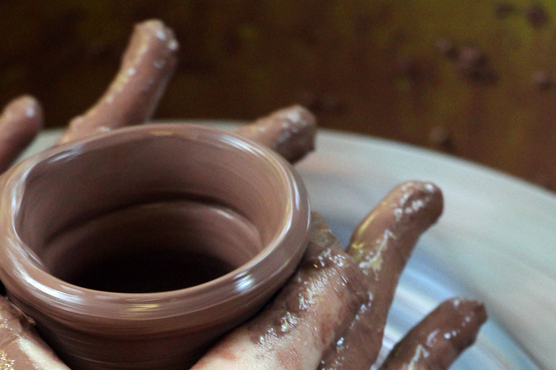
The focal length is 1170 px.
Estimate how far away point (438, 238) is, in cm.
53.5
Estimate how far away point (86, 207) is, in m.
0.414
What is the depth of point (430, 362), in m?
0.422
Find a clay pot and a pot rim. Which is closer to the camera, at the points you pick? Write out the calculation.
Clay pot: pixel (145, 248), depth ≈ 43.3 cm
Pot rim: pixel (146, 303), depth ≈ 35.3 cm
Comparison: 35.3 < 43.3
Closer to the camera: pot rim
